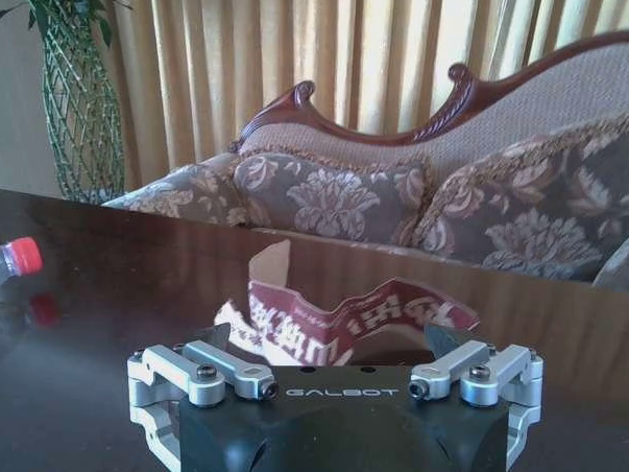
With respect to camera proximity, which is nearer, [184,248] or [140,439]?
[140,439]

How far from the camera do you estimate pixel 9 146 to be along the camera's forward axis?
2.299 metres

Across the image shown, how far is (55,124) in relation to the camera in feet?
5.868

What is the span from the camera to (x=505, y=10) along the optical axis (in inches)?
67.77

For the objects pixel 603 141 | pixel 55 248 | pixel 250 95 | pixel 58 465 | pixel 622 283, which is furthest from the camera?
pixel 250 95

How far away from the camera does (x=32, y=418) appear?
244mm

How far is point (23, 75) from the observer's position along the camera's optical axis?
2.316 metres

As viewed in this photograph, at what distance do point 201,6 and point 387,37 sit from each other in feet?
3.269

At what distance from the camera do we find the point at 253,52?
2.147 meters

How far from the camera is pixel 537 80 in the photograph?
1.336 meters

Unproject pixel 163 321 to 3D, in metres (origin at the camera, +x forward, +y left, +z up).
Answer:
(0.329, 0.123, -0.069)

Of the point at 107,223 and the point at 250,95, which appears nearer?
the point at 107,223

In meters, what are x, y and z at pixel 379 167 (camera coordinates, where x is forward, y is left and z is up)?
(1.416, -0.223, 0.236)

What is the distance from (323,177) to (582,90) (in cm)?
84.9

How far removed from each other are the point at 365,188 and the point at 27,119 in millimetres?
2185

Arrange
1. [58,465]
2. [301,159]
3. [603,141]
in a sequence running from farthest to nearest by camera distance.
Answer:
[301,159] → [603,141] → [58,465]

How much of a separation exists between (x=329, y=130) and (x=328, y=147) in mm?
99

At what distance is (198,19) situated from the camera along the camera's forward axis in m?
2.146

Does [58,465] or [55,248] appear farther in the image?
[55,248]

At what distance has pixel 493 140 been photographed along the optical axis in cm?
138.4

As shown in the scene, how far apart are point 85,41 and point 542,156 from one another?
5.970 feet

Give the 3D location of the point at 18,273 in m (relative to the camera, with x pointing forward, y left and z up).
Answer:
(0.359, 0.266, -0.033)

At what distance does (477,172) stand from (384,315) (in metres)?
1.102
